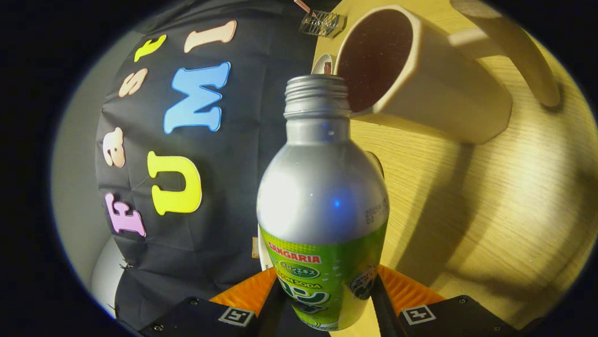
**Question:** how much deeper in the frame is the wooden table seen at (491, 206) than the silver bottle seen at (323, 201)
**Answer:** 2.4 centimeters

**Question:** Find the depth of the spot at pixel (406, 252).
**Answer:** 19.4 centimeters

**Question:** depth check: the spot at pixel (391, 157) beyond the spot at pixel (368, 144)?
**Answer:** No

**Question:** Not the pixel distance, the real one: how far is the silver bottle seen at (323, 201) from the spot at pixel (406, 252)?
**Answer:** 20.7 centimeters

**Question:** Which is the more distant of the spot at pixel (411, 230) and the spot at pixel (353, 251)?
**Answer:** The spot at pixel (411, 230)

